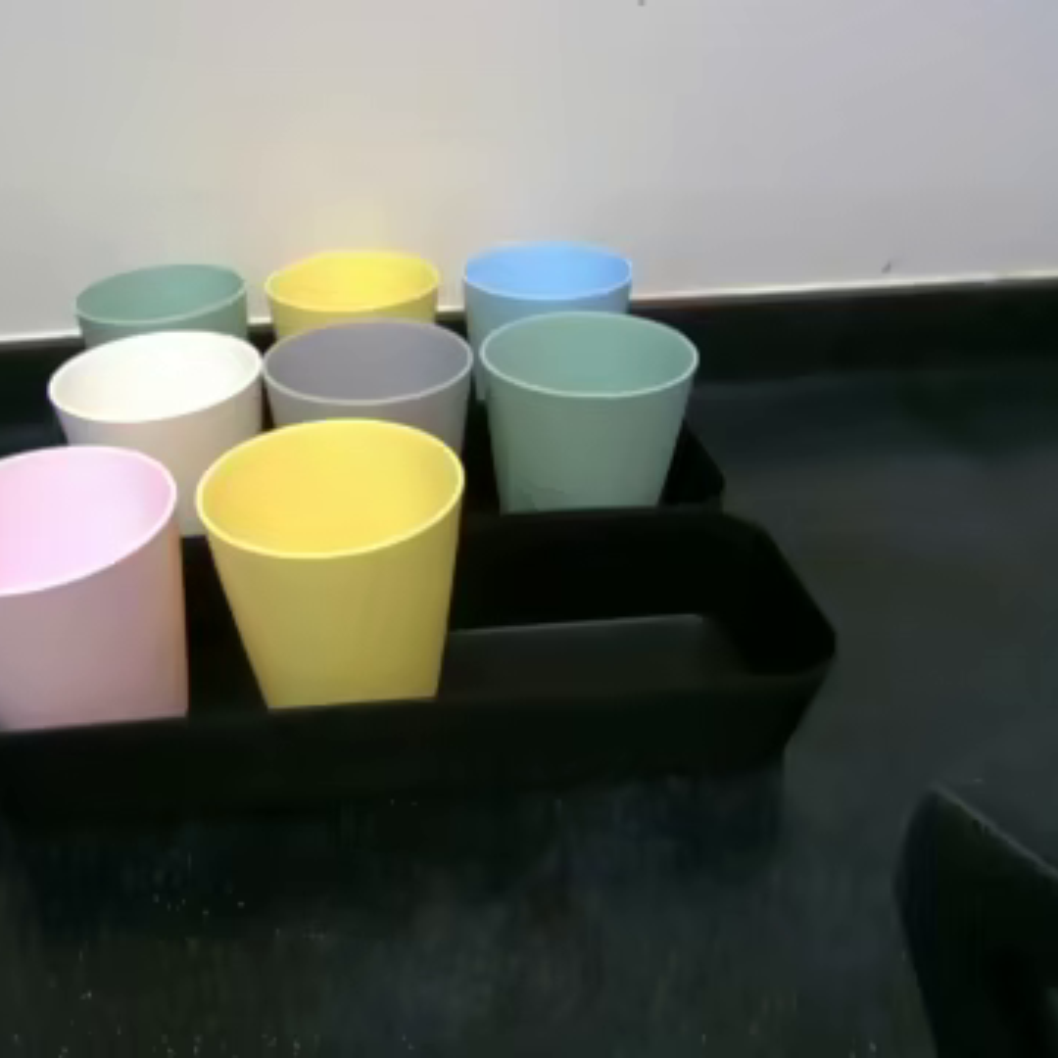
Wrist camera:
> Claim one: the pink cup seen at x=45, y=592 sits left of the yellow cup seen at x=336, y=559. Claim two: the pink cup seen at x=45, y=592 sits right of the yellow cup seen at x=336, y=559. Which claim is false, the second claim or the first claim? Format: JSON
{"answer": "the second claim"}
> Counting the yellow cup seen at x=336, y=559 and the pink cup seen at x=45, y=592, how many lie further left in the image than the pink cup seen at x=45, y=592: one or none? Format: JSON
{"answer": "none"}
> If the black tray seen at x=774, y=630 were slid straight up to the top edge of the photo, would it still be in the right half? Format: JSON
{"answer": "yes"}
